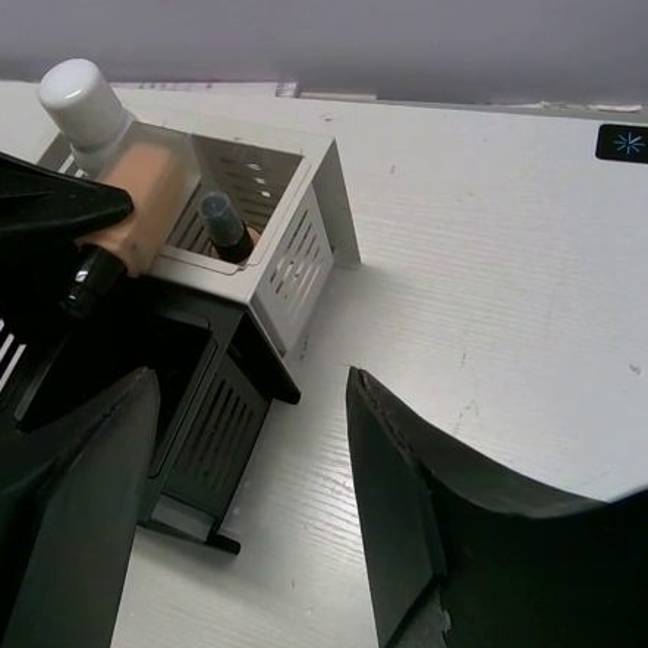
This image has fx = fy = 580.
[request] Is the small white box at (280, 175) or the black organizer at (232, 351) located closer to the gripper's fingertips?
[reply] the black organizer
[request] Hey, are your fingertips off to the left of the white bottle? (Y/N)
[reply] N
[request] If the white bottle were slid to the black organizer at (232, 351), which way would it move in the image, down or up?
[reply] down
